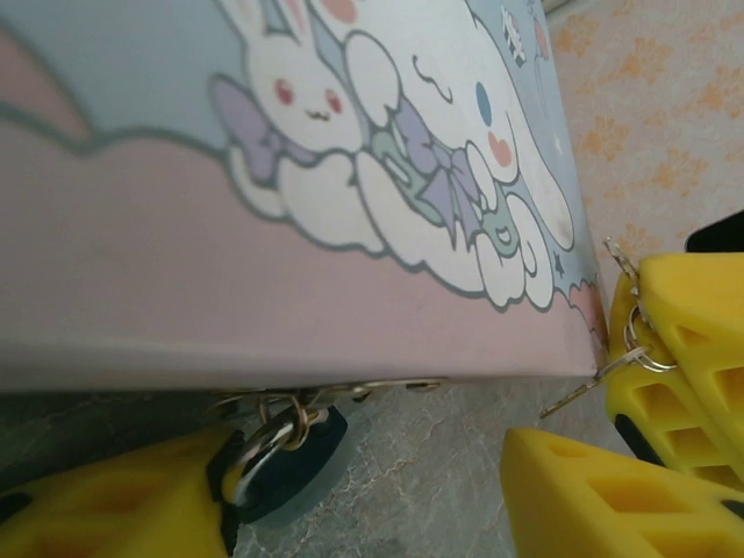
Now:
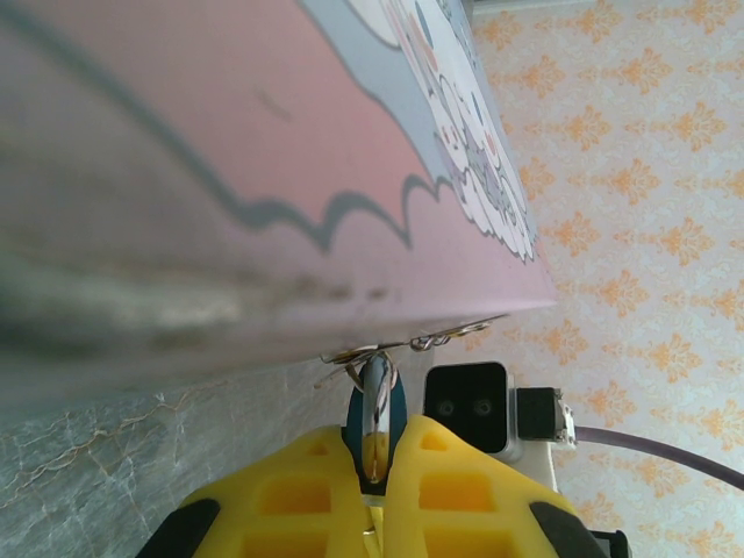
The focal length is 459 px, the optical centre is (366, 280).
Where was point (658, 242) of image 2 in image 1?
out of view
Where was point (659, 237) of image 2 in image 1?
out of view
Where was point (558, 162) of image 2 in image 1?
[704, 143]
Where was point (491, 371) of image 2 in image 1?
moved
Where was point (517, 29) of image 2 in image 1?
[594, 26]
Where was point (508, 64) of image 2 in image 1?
[597, 65]
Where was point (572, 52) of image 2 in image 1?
[672, 20]
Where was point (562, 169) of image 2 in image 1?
[713, 149]
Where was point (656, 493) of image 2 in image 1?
out of view
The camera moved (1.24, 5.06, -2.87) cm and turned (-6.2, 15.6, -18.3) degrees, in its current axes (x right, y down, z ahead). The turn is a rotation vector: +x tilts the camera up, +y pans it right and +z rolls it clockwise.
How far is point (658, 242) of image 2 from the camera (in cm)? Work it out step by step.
In image 1: out of view, so can't triangulate
Estimated depth: about 56.5 cm
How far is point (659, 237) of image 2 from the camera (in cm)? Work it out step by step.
In image 1: out of view, so can't triangulate
Estimated depth: about 56.5 cm
